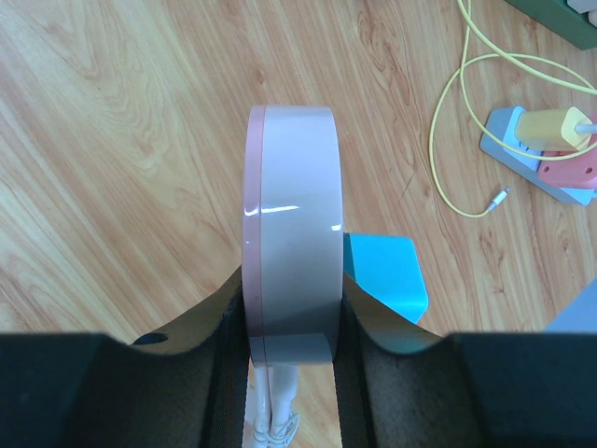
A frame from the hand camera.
Q1. depth from camera for the point at x=284, y=172
[m] Format: JSON
A1. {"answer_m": 0.101}

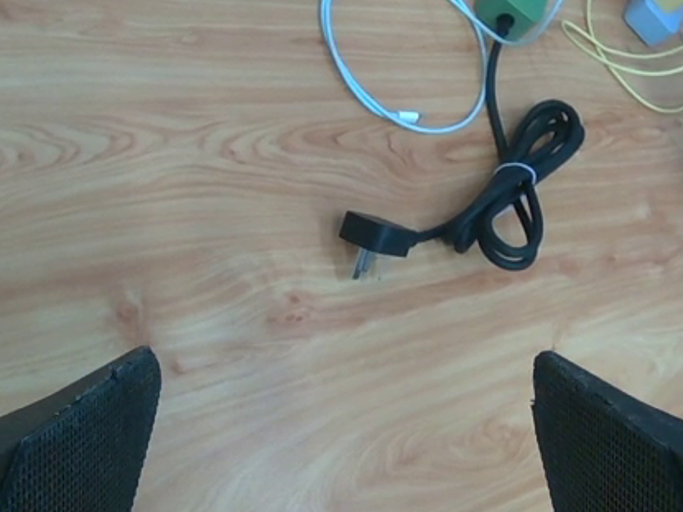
Q2. depth from camera for the point at x=97, y=310
[m] Format: JSON
A2. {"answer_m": 0.319}

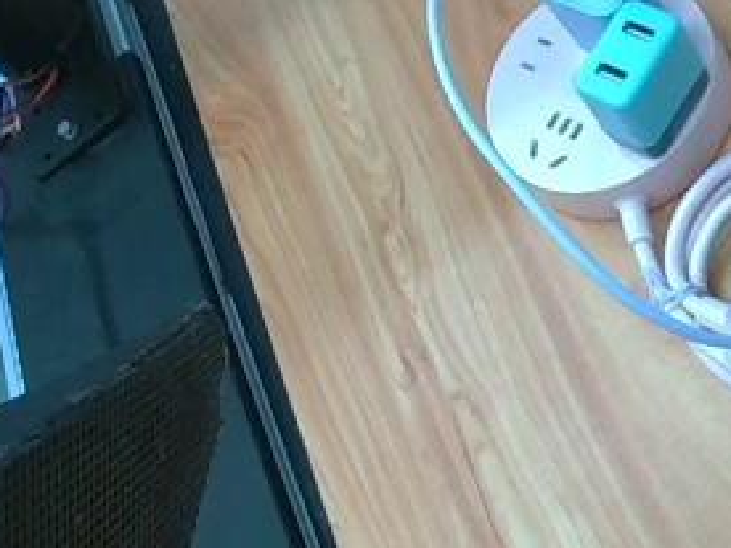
Q3. depth from camera for the point at x=168, y=469
[m] Format: JSON
A3. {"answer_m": 0.134}

